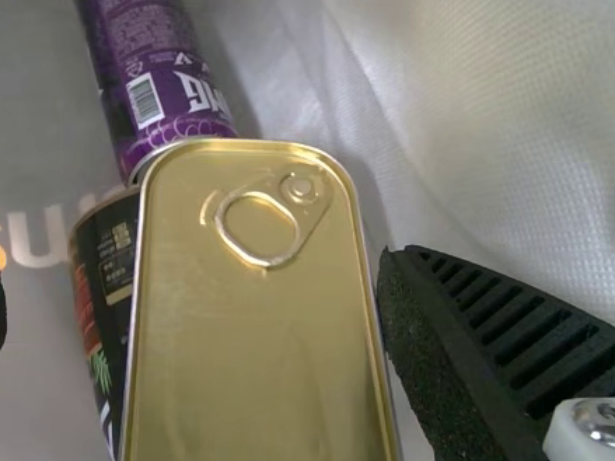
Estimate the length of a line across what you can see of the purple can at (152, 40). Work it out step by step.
Actual span ~ 5.4 cm
Edges: (95, 66), (192, 24)
Span in the image = sqrt((192 - 95)**2 + (66 - 24)**2) = 106 px
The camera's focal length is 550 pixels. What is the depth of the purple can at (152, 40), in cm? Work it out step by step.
Depth = focal length * actual span / span in the image = 550 * 5.4 / 106 = 28.0 cm
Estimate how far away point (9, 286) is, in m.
0.256
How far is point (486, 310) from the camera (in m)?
0.091
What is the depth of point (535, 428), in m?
0.067
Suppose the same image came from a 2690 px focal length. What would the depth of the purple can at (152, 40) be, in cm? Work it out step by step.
Depth = focal length * actual span / span in the image = 2690 * 5.4 / 106 = 137.0 cm
